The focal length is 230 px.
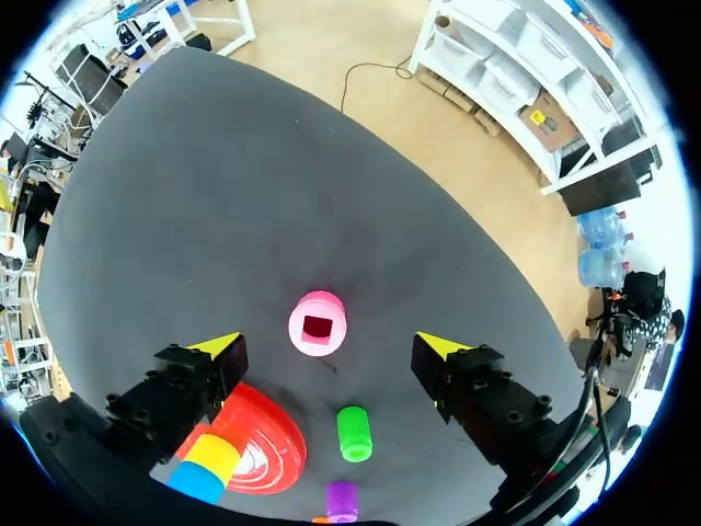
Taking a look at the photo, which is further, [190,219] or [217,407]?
[190,219]

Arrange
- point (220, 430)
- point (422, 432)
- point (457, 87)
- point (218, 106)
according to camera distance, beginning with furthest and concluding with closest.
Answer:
point (457, 87)
point (218, 106)
point (422, 432)
point (220, 430)

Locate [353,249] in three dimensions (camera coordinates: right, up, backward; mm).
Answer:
(13, 5, -186)

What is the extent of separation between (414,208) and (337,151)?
8.4 cm

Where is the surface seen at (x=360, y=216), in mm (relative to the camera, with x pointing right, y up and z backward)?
(19, 33, -189)

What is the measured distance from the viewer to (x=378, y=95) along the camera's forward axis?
985 mm

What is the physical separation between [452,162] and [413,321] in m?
1.052

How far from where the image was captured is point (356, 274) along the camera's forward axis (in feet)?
0.607

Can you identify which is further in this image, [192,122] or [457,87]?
[457,87]

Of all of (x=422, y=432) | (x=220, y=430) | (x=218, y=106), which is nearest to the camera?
(x=220, y=430)

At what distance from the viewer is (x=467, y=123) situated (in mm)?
964

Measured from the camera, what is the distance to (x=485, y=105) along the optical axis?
2.697 ft

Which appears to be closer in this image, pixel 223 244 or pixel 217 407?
pixel 217 407

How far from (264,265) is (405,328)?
128mm

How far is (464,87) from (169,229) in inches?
53.25

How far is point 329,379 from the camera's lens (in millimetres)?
178

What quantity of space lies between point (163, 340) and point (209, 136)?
0.707ft

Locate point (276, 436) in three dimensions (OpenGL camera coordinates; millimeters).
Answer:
(-53, -157, -150)

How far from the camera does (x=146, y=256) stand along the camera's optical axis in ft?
0.593

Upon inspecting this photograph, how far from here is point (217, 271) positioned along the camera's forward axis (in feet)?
0.598

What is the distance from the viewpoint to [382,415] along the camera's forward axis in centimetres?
17.5

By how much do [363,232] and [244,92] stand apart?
206mm

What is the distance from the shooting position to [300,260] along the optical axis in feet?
0.607
